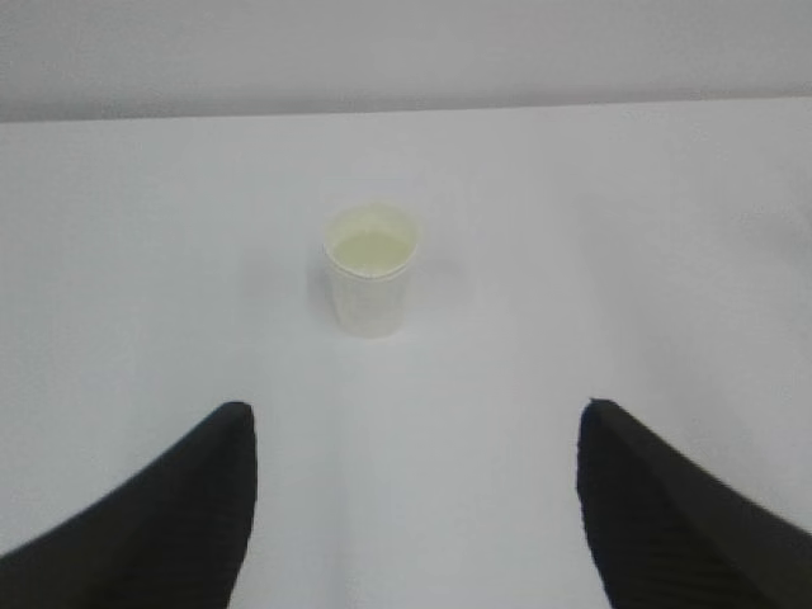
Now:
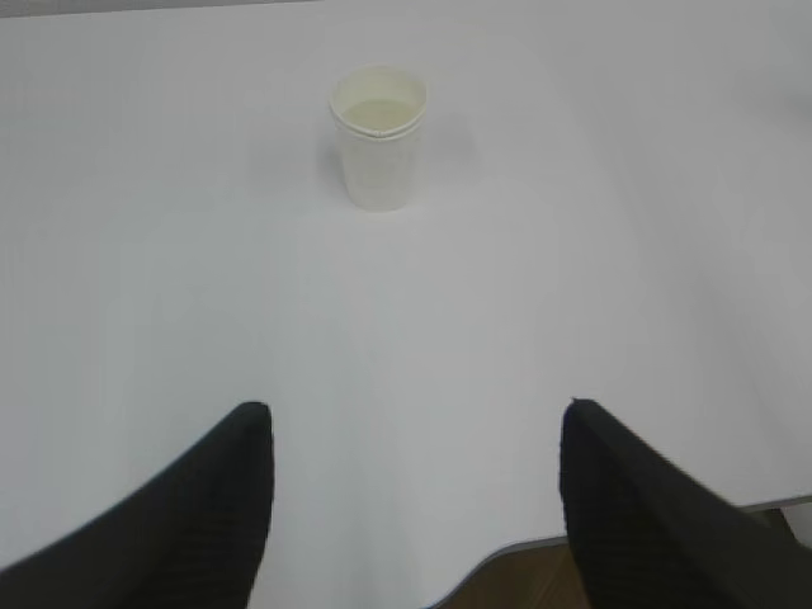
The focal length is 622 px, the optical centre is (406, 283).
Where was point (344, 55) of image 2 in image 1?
[337, 168]
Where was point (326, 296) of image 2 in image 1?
[312, 435]
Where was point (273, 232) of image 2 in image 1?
[260, 362]
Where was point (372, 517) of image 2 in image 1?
out of view
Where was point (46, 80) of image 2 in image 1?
[37, 191]
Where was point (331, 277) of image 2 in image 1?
[318, 413]
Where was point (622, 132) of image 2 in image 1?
[610, 256]
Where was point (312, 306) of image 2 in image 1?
[298, 447]
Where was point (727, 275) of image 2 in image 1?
[718, 416]
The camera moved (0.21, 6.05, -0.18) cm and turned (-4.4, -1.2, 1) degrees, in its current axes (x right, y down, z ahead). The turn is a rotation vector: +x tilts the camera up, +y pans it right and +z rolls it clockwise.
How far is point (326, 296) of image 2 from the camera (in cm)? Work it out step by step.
Same point in image 1: (312, 435)
Lens distortion: small
Without the rotation = (312, 435) rotated by (4.4, 1.2, -1) degrees = (329, 386)
Parallax in y = 386 - 296 = 90 px
Pixels from centre = 386 - 283 = 103 px
Depth = (focal length * move down - pixels from centre * move ahead) / parallax = (622 * 6.05 - 103 * (-0.18)) / 90 = (3763.1 - (-18.54)) / 90 = 3781.64 / 90 = 42.0 cm
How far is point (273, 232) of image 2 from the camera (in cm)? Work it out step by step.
Same point in image 1: (260, 362)
Lens distortion: small
Without the rotation = (260, 362) rotated by (4.4, 1.2, -1) degrees = (276, 316)
Parallax in y = 316 - 232 = 84 px
Pixels from centre = 316 - 283 = 33 px
Depth = (focal length * move down - pixels from centre * move ahead) / parallax = (622 * 6.05 - 33 * (-0.18)) / 84 = (3763.1 - (-5.94)) / 84 = 3769.04 / 84 = 44.9 cm
